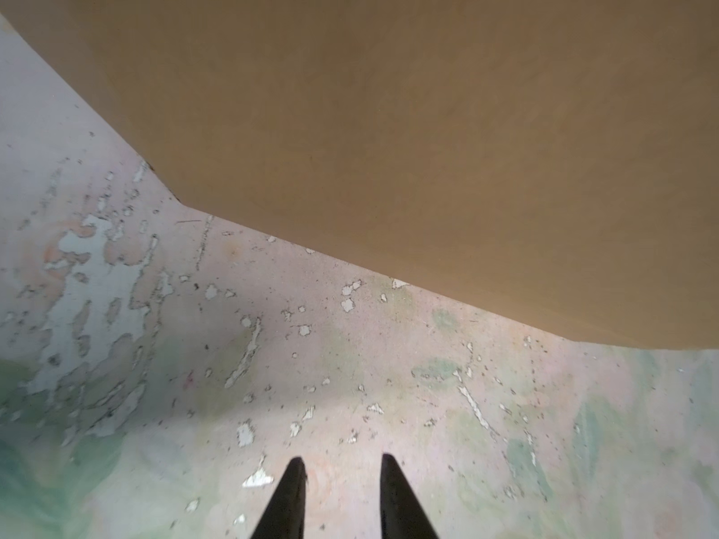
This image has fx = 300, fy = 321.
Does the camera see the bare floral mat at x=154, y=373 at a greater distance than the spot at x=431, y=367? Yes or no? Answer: No
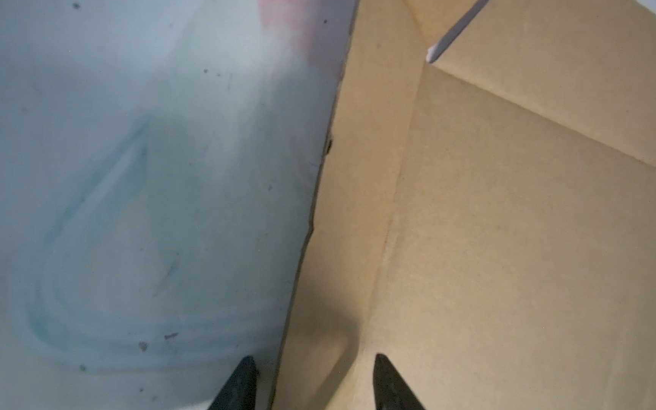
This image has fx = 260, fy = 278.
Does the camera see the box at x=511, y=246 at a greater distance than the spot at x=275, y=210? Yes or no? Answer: Yes
